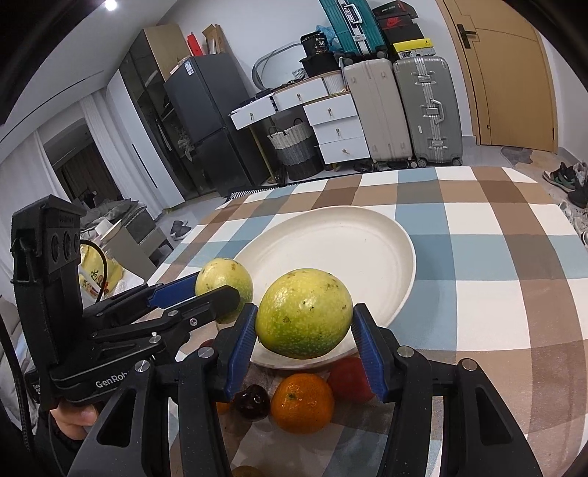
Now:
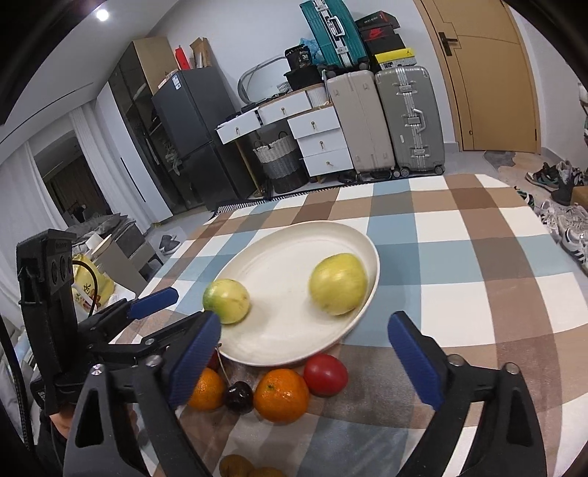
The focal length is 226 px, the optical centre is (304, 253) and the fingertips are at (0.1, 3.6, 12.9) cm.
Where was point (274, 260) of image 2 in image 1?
[294, 247]
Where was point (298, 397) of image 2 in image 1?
[323, 406]
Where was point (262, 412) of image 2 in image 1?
[280, 422]
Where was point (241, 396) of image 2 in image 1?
[255, 402]
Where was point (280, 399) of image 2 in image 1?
[304, 410]
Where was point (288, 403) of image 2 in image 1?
[312, 414]
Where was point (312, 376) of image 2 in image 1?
[339, 382]
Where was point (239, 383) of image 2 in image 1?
[254, 386]
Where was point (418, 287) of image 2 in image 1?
[452, 283]
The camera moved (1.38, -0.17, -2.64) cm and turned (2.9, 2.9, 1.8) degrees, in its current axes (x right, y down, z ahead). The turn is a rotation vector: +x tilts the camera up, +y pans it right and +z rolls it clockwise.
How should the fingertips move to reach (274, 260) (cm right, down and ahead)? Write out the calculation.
In image 1: (294, 247)
Lens distortion: small
Without the rotation = (294, 247) rotated by (-2.9, -2.9, -1.8) degrees = (282, 259)
Parallax in x = 282 - 274 = 8 px, too small to triangulate
Depth by eye ≈ 31.7 cm
Right of the camera = (x - centre x) × depth / focal length = (274 - 304) × 31.7 / 226 = -4.2 cm
Down from the camera = (y - centre y) × depth / focal length = (260 - 253) × 31.7 / 226 = 1.0 cm
From the fingertips = (right, down, depth) - fingertips = (-4.2, 1.0, 31.7) - (0.1, 3.6, 12.9) = (-4.3, -2.6, 18.8) cm
Between the fingers? no
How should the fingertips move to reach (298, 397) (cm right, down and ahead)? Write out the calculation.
In image 1: (323, 406)
Lens distortion: too large to triangulate
Depth by eye ≈ 13.9 cm
Right of the camera ≈ -0.5 cm
Down from the camera ≈ 10.4 cm
From the fingertips = (right, down, depth) - fingertips = (-0.5, 10.4, 13.9) - (0.1, 3.6, 12.9) = (-0.6, 6.8, 1.0) cm
Between the fingers? no
